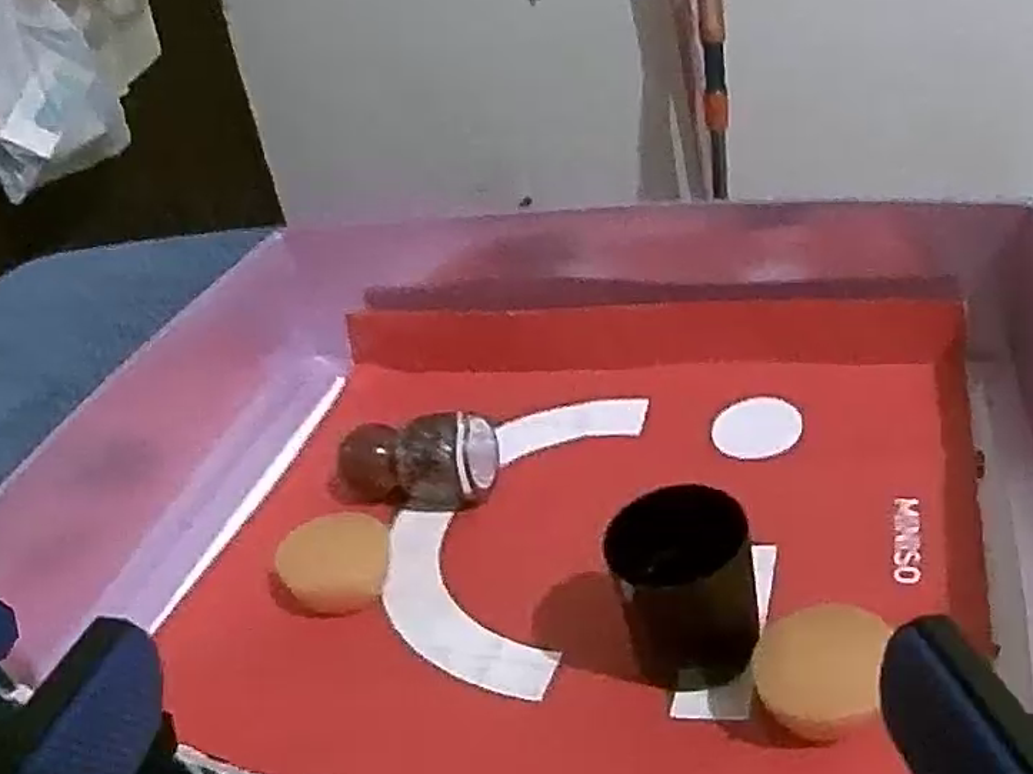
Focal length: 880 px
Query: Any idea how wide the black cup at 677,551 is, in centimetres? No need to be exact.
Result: about 3 centimetres
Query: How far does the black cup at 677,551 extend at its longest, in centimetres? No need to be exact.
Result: about 5 centimetres
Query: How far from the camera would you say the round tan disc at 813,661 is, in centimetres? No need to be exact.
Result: about 20 centimetres
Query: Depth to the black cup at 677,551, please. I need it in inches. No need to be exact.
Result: about 9 inches
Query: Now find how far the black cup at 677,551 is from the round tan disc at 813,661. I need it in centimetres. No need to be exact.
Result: about 5 centimetres
